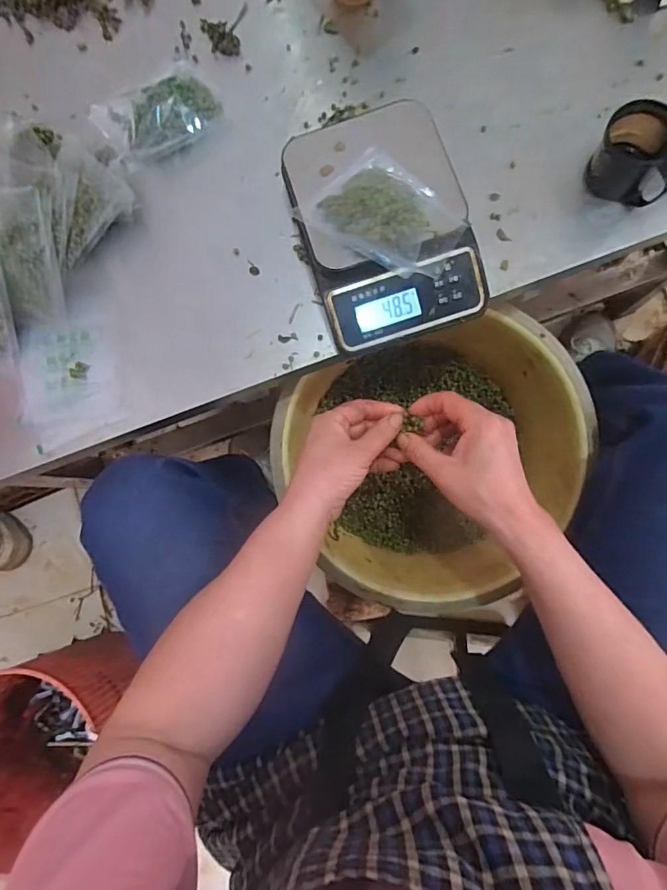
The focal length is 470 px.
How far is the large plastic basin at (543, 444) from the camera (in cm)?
59.6
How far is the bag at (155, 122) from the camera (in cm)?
50.9
